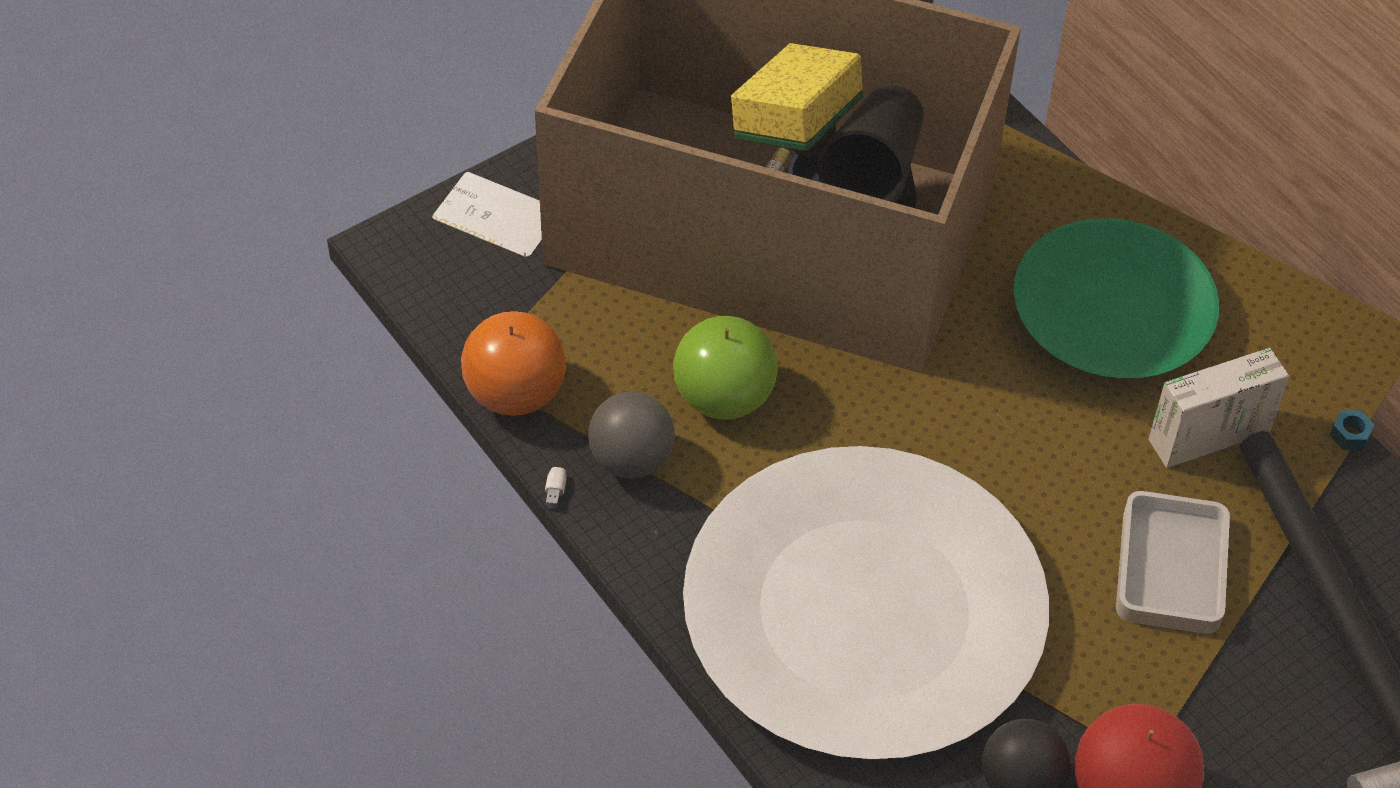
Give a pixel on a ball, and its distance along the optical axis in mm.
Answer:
(631, 434), 1707 mm

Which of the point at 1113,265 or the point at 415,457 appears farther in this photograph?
the point at 415,457

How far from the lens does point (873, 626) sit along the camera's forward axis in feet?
5.506

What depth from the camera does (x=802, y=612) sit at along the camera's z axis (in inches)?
66.30

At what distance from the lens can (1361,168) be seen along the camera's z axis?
2.076 metres

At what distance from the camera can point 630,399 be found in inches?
67.71

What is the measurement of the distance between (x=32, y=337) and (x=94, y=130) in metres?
0.316

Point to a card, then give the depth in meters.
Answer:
[493, 214], 1.899 meters

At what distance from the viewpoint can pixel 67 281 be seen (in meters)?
2.822

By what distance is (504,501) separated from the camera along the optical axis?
2.652 meters

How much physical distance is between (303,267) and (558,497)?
1181 mm

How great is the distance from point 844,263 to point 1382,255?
604 mm

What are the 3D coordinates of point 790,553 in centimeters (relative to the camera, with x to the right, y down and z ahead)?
(6.3, 11.1, 171.2)

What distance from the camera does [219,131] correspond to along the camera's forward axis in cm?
296.3

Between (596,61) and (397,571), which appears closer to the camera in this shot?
(596,61)

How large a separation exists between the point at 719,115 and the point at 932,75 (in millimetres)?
194

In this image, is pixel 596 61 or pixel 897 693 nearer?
pixel 897 693

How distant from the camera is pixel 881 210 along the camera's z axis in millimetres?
1687

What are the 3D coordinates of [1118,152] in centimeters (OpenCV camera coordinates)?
(40.4, -23.3, 237.5)
